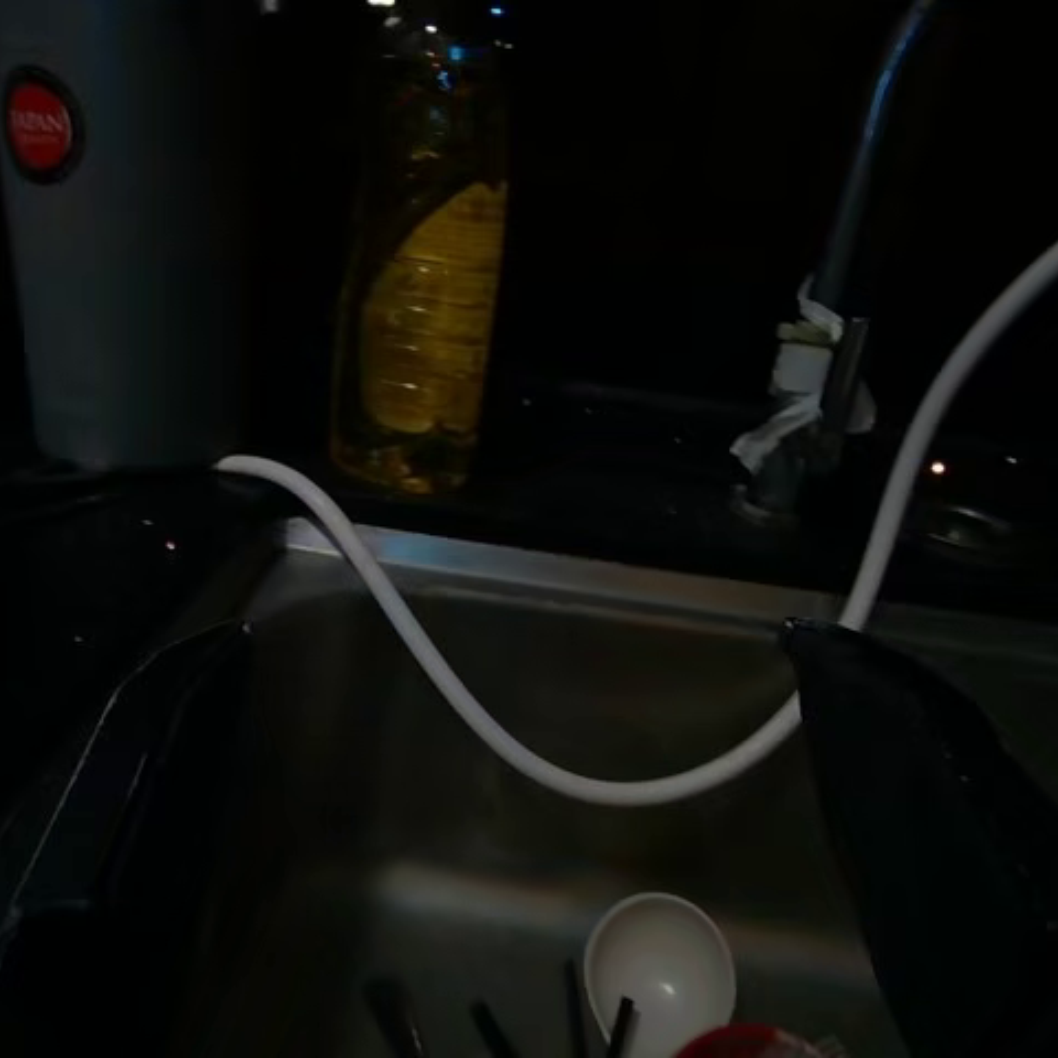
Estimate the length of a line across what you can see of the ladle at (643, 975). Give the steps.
Real size ≈ 7.3 cm
Edge pixels: (583, 975), (735, 975)
Size in the image = 735 - 583 = 152 px
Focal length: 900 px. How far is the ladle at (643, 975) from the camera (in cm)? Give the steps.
Distance = focal length · real size / size in the image = 900 · 7.3 / 152 = 43.2 cm
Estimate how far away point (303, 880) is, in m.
0.468
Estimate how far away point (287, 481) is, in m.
0.464
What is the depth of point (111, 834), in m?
0.068
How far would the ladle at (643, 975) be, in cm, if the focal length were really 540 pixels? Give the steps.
Distance = focal length · real size / size in the image = 540 · 7.3 / 152 = 25.9 cm
